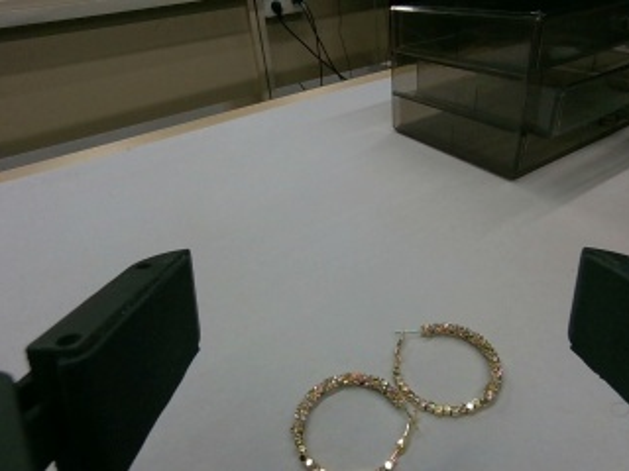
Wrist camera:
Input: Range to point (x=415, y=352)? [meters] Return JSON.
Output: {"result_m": 0.182}
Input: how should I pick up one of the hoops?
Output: Gently by the rim, low force
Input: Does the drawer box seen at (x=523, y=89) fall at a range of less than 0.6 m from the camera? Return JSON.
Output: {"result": true}
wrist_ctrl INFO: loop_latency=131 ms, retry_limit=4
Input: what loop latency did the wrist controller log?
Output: 131 ms
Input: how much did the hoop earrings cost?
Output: Can't tell the price from a photo.
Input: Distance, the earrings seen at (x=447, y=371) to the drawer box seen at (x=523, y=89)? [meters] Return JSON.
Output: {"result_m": 0.187}
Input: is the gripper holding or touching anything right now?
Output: No, the jaws are open with nothing between them.
